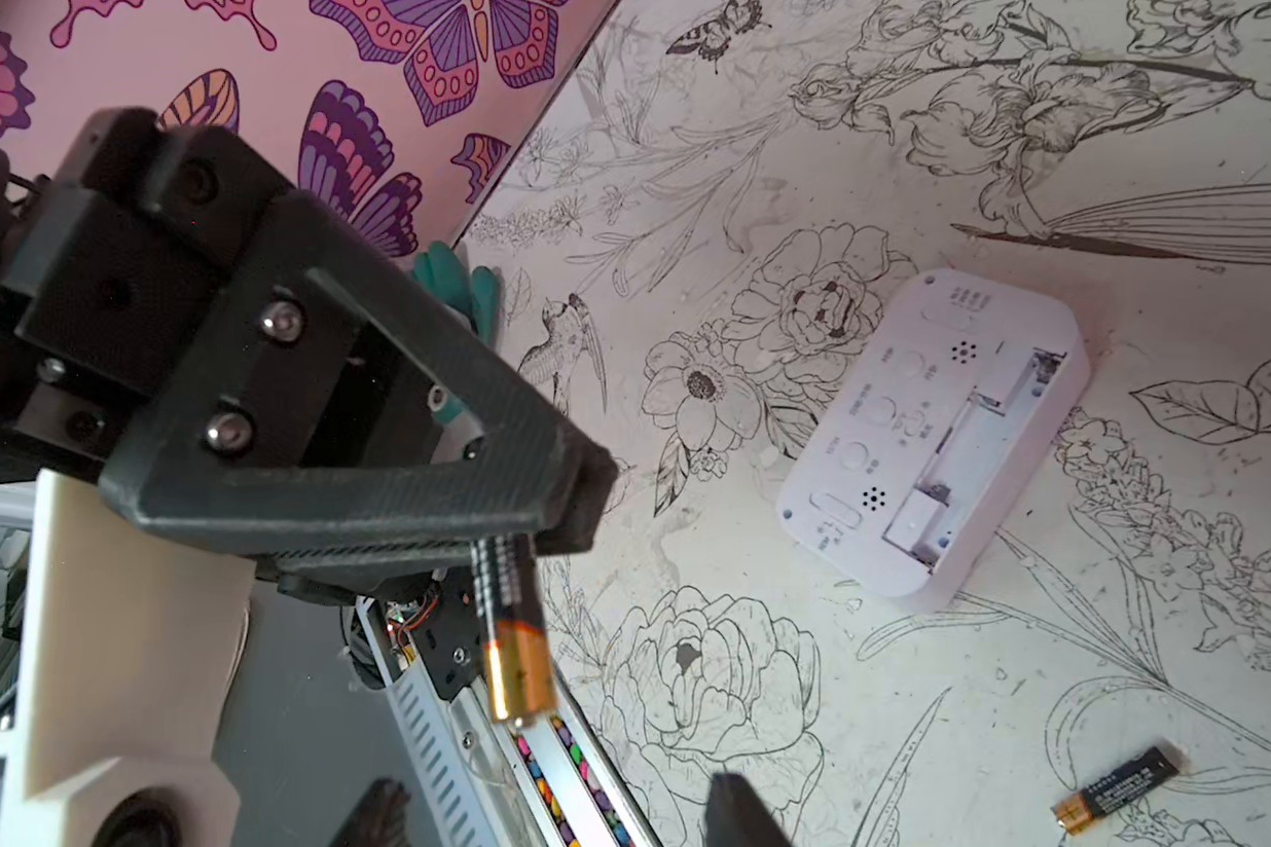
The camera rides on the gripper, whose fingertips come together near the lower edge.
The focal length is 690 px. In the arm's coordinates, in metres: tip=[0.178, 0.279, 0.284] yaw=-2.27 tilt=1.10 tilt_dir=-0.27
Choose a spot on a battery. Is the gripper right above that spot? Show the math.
Battery: at (1149, 767)
Going straight down, the gripper lands at: (986, 820)
Error right in the picture: about 0.058 m
Error up in the picture: about 0.016 m
Picture right, in the arm's axes = (cos(yaw), sin(yaw)) = (cos(-2.27), sin(-2.27)) = (-0.644, -0.765)
Picture up, in the arm's axes = (-sin(yaw), cos(yaw)) = (0.765, -0.644)
Move = error right * picture right + error up * picture up = 0.058 * (-0.644, -0.765) + 0.016 * (0.765, -0.644) = (-0.025, -0.055) m
Goal = tip + move = (0.178, 0.279) + (-0.025, -0.055) = (0.153, 0.224) m
Length of the move = sqrt((-0.025)^2 + (-0.055)^2) = 0.060 m
Lined up (within 0.02 m)? 0.060 >= 0.02, so no
